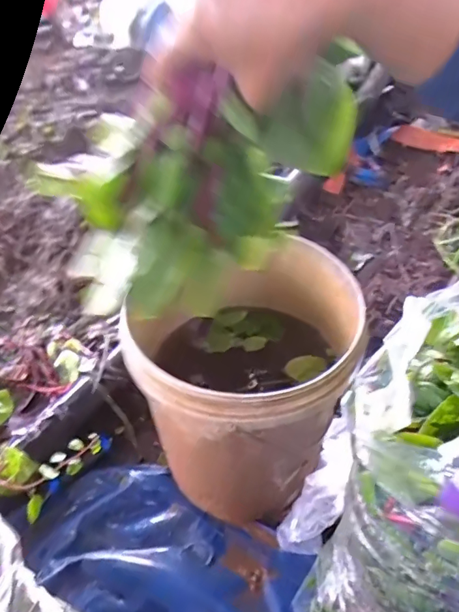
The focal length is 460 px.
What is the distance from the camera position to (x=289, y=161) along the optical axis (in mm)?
409

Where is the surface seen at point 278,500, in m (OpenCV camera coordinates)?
(0.076, 0.304, 0.721)

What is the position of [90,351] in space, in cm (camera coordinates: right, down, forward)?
(-27.4, 8.9, 90.6)

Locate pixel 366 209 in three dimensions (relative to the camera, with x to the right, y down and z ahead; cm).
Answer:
(40.5, -28.6, 135.9)

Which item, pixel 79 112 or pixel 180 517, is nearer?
pixel 180 517

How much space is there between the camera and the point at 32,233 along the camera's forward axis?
3.845 ft

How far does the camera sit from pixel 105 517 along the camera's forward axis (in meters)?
0.732

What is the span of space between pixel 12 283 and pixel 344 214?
894mm

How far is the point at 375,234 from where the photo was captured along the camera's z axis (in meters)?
1.274

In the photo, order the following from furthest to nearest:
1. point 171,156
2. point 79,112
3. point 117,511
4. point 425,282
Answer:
point 79,112, point 425,282, point 117,511, point 171,156

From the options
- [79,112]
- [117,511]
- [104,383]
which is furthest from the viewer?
[79,112]

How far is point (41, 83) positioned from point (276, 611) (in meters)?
1.766

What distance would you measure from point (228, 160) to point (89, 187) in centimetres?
11.9

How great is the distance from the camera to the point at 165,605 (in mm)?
653

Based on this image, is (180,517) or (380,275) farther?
(380,275)

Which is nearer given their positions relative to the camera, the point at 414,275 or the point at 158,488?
the point at 158,488

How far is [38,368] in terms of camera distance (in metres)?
0.891

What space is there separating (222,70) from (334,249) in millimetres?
945

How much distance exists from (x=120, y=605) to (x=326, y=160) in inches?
25.50

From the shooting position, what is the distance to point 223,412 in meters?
0.498

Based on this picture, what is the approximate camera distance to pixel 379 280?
1158 mm

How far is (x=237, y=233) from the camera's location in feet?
1.422

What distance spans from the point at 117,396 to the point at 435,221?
39.71 inches
